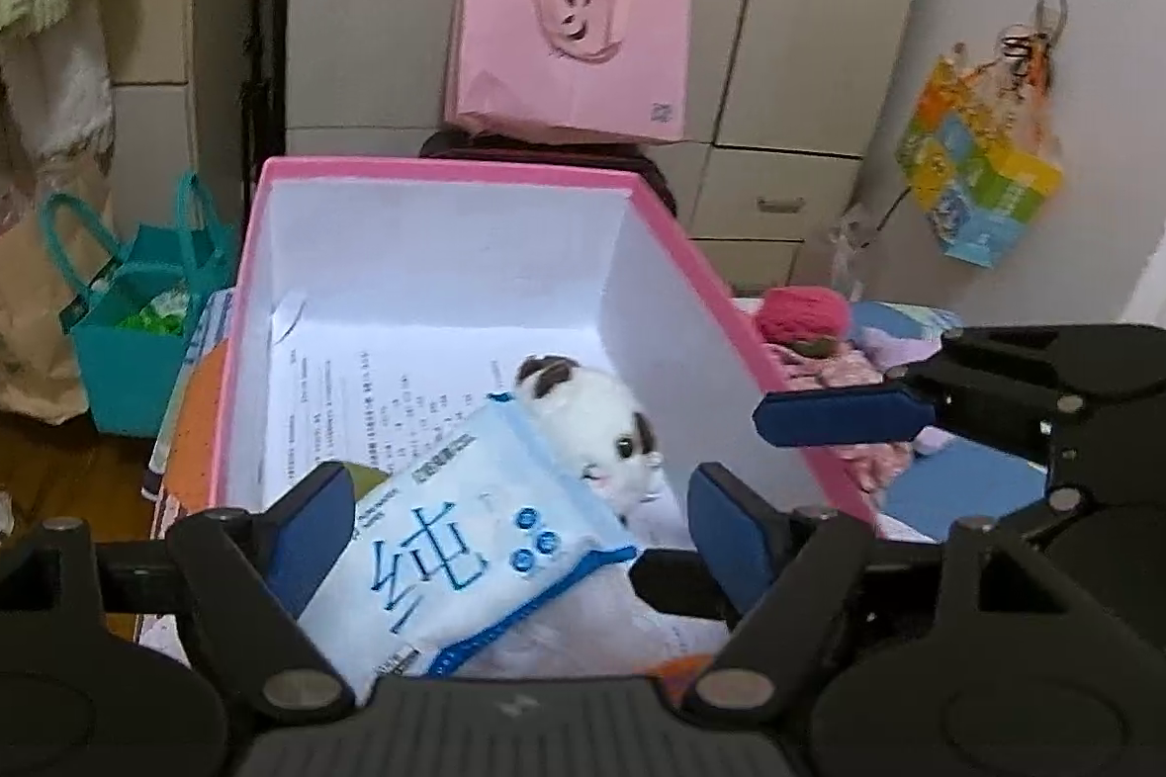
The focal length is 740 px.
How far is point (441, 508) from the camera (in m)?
0.254
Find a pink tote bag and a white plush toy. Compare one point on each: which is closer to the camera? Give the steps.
Pink tote bag: at (568, 47), depth ~ 94.0 cm
White plush toy: at (590, 418), depth ~ 29.5 cm
Comparison: 29.5 < 94.0
Answer: white plush toy
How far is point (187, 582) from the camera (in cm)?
8.0
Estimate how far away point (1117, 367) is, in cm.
14.6
